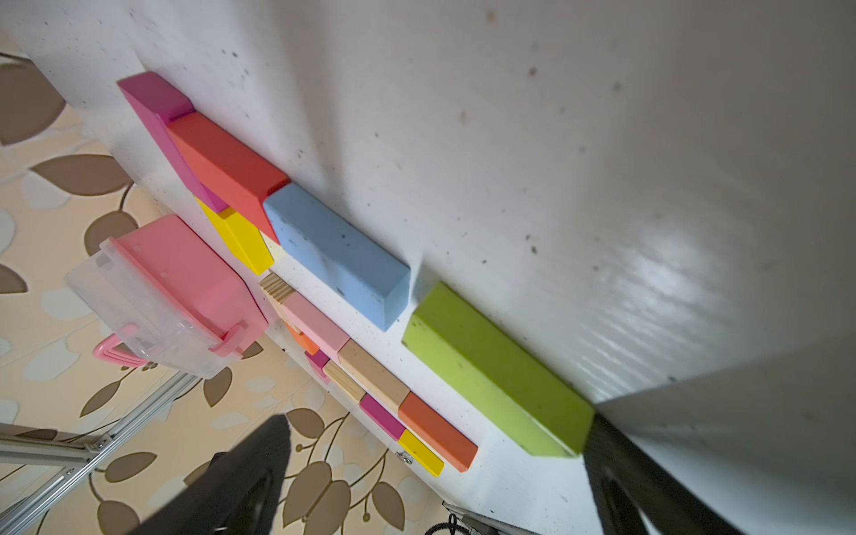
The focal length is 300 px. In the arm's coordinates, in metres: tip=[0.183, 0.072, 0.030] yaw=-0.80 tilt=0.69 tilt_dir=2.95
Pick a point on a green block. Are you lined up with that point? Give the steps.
Green block: at (495, 370)
Where the gripper would land if lowered straight down: (459, 393)
Offset right in the image ~ 0.008 m
Offset up in the image ~ 0.021 m
Image right, in the arm's axes = (cos(yaw), sin(yaw)) = (cos(-0.80), sin(-0.80)) = (0.697, -0.717)
Image up, in the arm's axes = (-sin(yaw), cos(yaw)) = (0.717, 0.697)
Move = offset right * image right + offset up * image up = 0.008 * (0.697, -0.717) + 0.021 * (0.717, 0.697) = (0.021, 0.009) m
Target = tip + move = (0.183, 0.072) + (0.021, 0.009) = (0.204, 0.081) m
Distance to move = sqrt(0.021**2 + 0.009**2) = 0.023 m
Lined up (within 0.02 m)? 0.023 >= 0.02, so no
